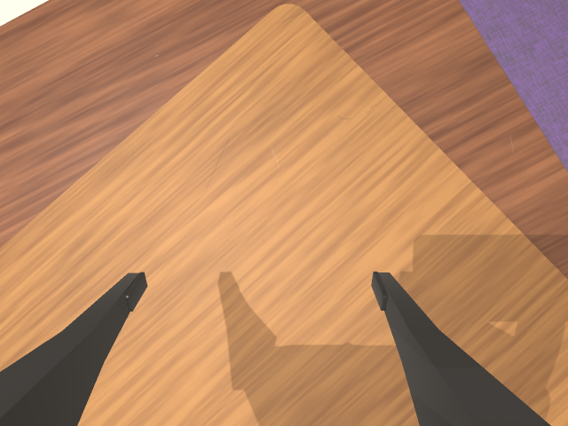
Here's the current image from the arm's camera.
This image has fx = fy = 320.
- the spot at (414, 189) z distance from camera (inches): 7.6
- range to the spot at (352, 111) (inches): 7.8
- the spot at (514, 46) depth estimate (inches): 39.2
